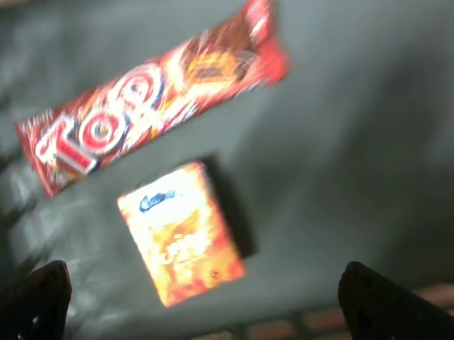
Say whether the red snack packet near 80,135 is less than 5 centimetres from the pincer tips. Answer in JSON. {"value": false}
